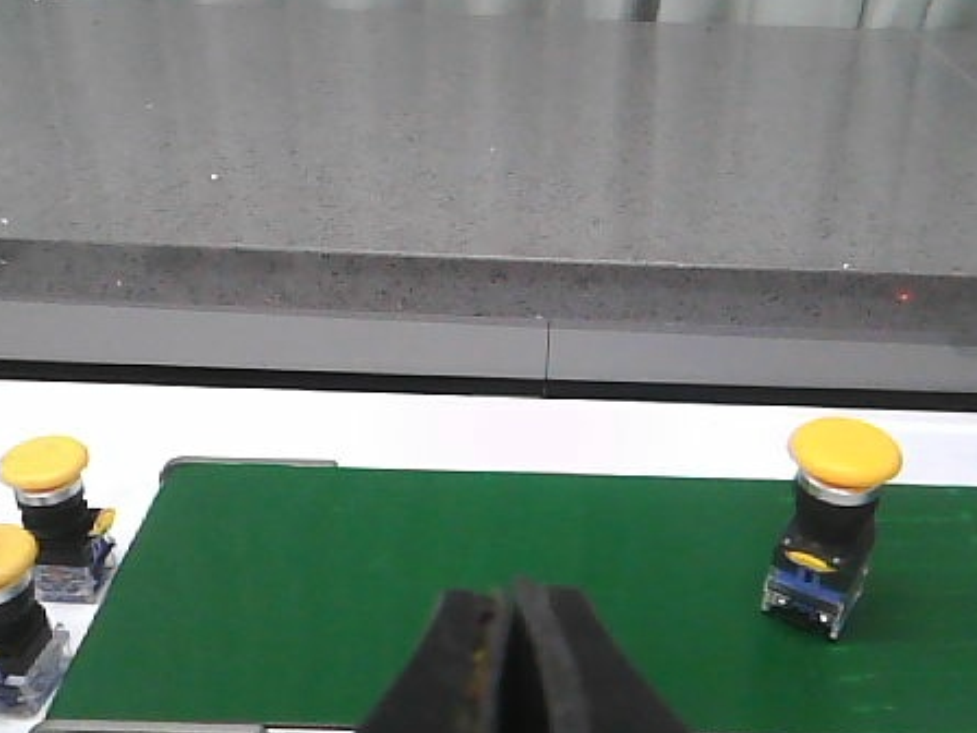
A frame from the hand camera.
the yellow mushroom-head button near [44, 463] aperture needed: 0.036 m.
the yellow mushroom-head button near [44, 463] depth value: 0.477 m.
